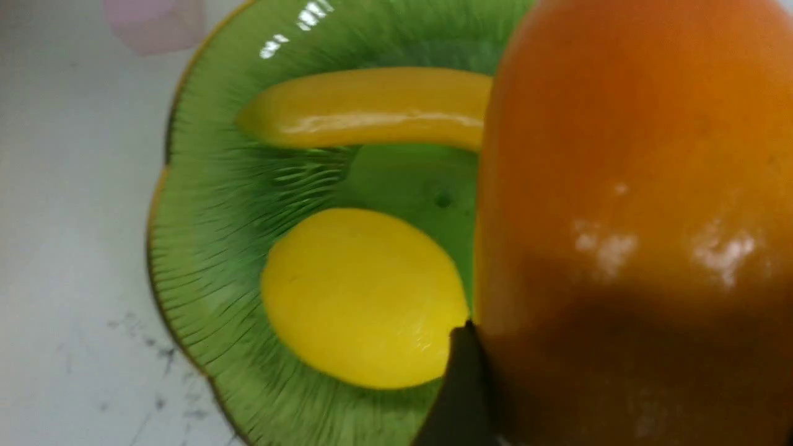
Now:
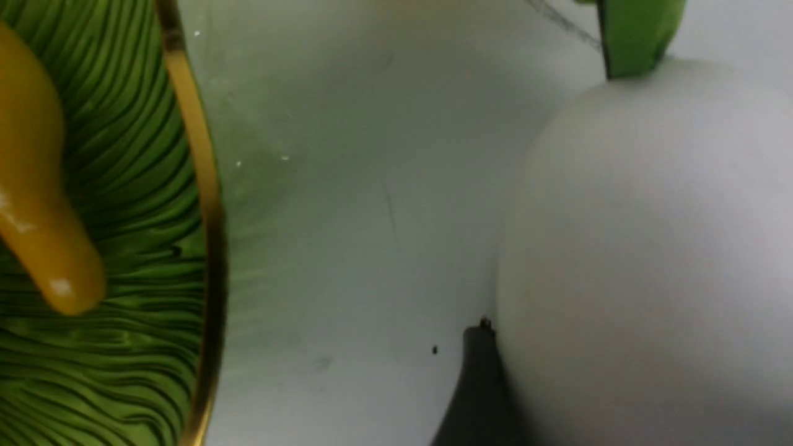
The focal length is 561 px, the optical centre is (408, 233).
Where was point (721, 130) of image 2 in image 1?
out of view
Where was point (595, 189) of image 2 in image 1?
out of view
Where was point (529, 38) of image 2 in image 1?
out of view
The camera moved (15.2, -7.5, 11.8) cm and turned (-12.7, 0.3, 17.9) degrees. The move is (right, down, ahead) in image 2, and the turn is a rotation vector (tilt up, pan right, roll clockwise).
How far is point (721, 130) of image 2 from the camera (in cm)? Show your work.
Match in image 1: out of view, so can't triangulate
Estimated depth ~ 8.7 cm
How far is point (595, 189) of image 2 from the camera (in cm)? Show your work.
Match in image 1: out of view, so can't triangulate
Estimated depth ~ 9.2 cm
